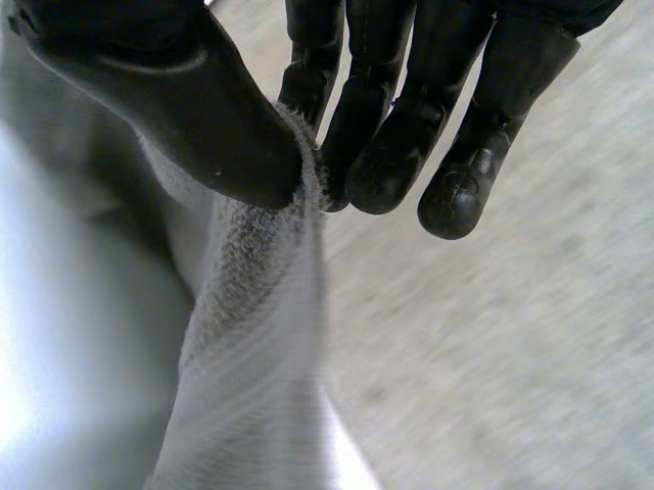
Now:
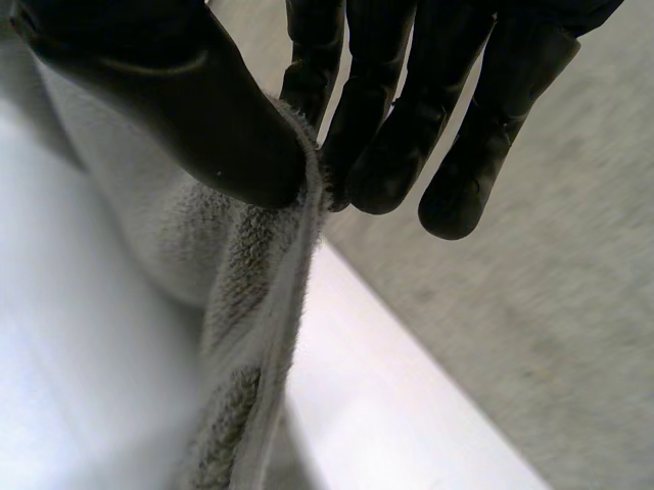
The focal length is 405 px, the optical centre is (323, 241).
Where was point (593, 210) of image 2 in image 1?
[588, 324]
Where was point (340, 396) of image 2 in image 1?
out of view
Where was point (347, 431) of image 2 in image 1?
out of view
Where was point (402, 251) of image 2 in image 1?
[356, 335]
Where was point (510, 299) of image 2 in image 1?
[480, 418]
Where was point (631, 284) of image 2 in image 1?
[629, 423]
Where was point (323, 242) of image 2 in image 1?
hidden
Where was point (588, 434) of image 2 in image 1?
out of view
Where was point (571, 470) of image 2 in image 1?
out of view
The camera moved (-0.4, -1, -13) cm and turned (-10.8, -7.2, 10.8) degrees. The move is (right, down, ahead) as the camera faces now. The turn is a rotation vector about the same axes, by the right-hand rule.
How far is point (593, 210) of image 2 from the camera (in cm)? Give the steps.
In image 1: (588, 324)
Lens distortion: small
With the camera's turn undone = (588, 324) rotated by (10.8, 7.2, -10.8) degrees = (669, 191)
Disparity in x = 669 − 593 = 76 px
Pixels from centre = 669 − 323 = 346 px
Depth = (focal length × move right − pixels from centre × move ahead) ÷ disparity = (405 × (-0.4) − 346 × (-13)) ÷ 76 = (-162 − (-4498)) ÷ 76 = 4336 ÷ 76 = 57.1 cm
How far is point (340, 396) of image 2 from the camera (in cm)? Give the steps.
In image 1: out of view, so can't triangulate
Estimated depth ≈ 51.2 cm
